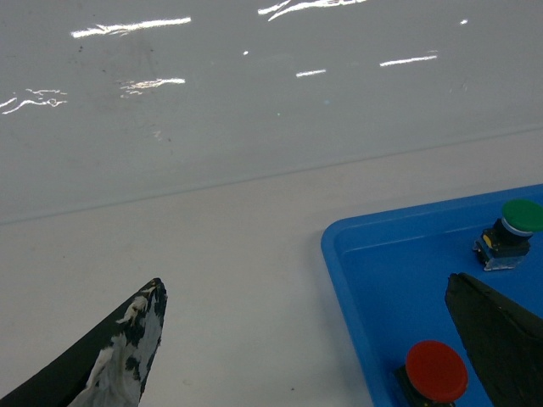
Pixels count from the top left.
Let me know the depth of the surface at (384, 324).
12.9 in
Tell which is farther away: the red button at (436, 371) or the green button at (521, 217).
The green button
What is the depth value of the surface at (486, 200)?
15.5 in
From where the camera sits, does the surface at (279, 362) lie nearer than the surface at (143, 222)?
Yes
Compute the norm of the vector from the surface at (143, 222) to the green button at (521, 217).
16.6 in
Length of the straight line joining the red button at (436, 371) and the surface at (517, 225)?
6.5 in
